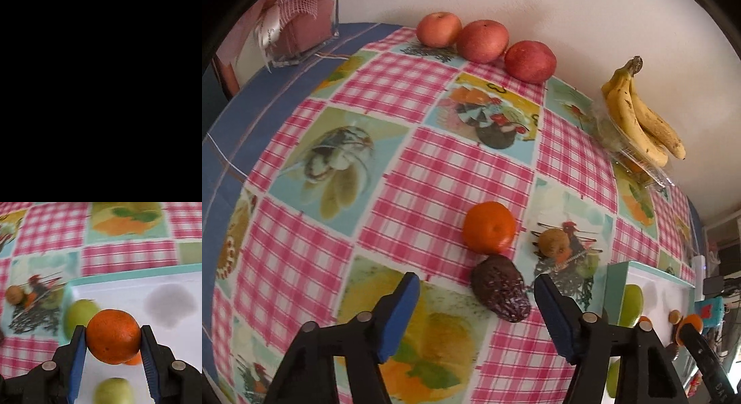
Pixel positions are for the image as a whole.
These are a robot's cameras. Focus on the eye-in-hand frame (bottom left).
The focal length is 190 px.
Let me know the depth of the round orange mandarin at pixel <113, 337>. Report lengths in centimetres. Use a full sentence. The round orange mandarin at pixel <113, 337> is at a depth of 10.5 centimetres.
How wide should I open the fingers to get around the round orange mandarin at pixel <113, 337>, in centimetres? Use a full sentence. From the image, the width of the round orange mandarin at pixel <113, 337> is estimated at 3.3 centimetres.
